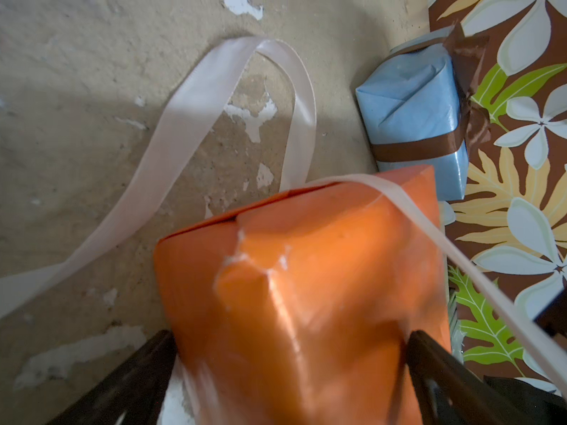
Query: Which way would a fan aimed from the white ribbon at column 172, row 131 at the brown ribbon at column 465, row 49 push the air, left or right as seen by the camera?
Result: right
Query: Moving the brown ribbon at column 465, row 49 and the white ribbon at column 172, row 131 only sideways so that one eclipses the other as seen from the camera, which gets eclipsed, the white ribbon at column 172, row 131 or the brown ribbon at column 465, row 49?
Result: the brown ribbon
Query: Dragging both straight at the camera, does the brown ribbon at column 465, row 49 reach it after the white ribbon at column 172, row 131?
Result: yes
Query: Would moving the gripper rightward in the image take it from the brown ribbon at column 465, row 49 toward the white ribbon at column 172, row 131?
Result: no
